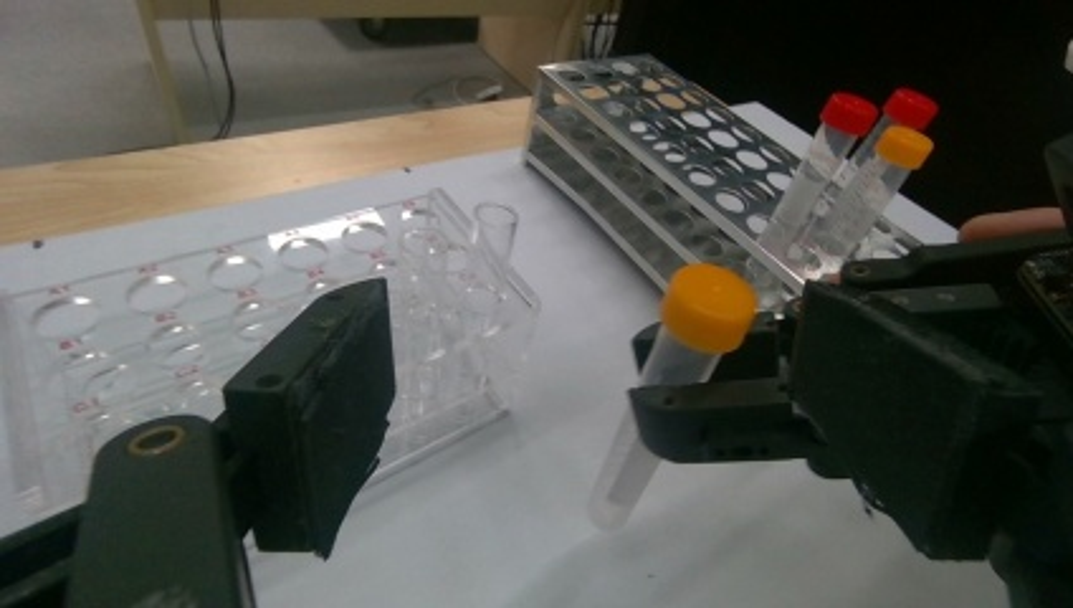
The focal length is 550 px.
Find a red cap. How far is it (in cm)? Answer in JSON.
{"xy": [851, 112], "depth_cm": 24.0}
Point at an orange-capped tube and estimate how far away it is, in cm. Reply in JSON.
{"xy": [709, 297], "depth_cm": 12.9}
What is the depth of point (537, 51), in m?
1.93
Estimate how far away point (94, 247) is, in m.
0.28
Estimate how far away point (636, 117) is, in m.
0.33
